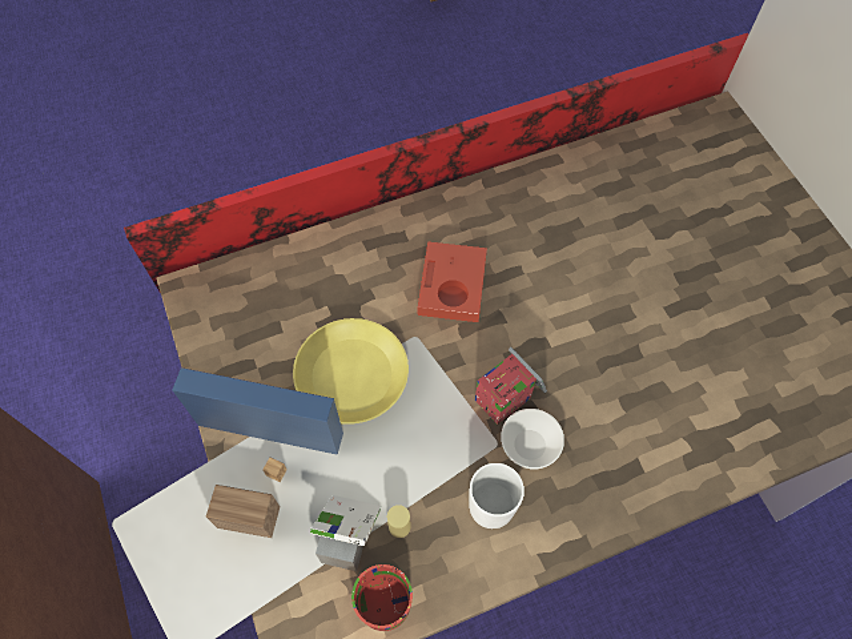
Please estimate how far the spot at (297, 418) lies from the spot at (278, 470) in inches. 4.3
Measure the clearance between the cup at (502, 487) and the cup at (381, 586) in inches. 4.8
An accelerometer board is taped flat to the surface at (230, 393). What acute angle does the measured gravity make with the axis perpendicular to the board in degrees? 1
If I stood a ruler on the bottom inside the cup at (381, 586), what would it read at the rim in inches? 2.2
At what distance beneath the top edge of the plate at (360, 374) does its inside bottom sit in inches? 0.8
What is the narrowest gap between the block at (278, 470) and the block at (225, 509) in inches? 1.3
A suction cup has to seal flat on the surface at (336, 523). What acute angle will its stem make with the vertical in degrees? 50
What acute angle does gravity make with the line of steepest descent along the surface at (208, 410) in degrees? 0
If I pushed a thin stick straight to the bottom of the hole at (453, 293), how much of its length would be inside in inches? 0.7
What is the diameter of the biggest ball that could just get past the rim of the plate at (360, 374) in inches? 6.5
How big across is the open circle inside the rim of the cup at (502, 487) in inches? 2.5
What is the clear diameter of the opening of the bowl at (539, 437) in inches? 3.3
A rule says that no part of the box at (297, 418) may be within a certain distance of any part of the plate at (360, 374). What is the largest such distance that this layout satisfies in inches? 0.2
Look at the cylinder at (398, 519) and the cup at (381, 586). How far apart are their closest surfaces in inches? 1.9
